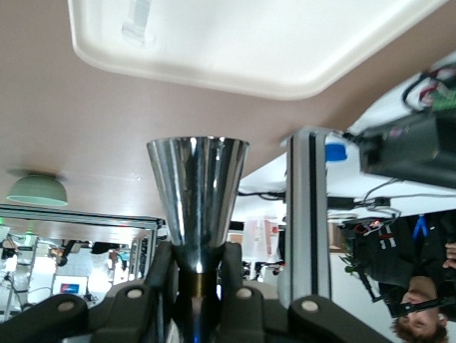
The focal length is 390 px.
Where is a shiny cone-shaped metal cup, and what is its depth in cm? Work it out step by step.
Position in the image: (196, 169)
Edge pixels: (198, 137), (198, 273)
Apparent size = 273 - 137 = 136 px
Real size ≈ 4.9 cm
Distance = focal length · real size / apparent size = 390 · 4.9 / 136 = 14.1 cm
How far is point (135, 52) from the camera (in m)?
0.337
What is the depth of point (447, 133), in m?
0.432
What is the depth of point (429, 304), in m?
1.724
